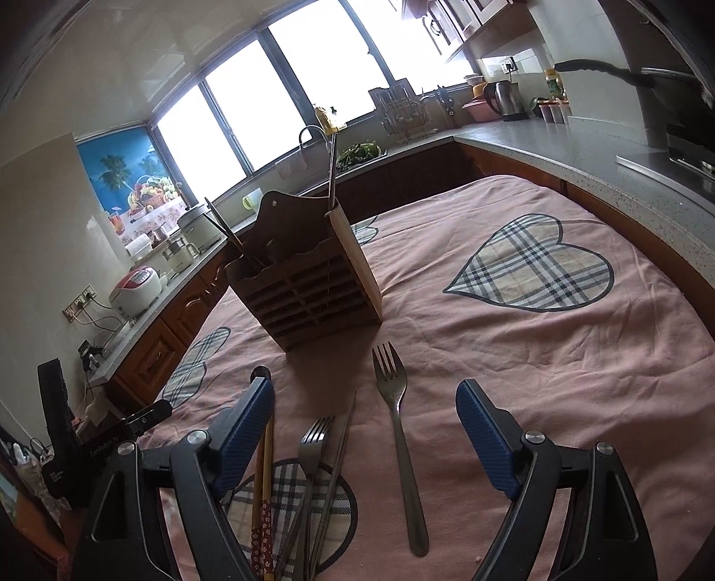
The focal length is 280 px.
which of the surface at [171, 217] and the surface at [548, 427] does the camera see from farther away
a) the surface at [171, 217]
b) the surface at [548, 427]
a)
which of the surface at [261, 266] and the surface at [416, 101] does the camera see from farther away
a) the surface at [416, 101]
b) the surface at [261, 266]
a)
which of the surface at [487, 172] and the surface at [574, 325] does the camera see from farther away
a) the surface at [487, 172]
b) the surface at [574, 325]
a)
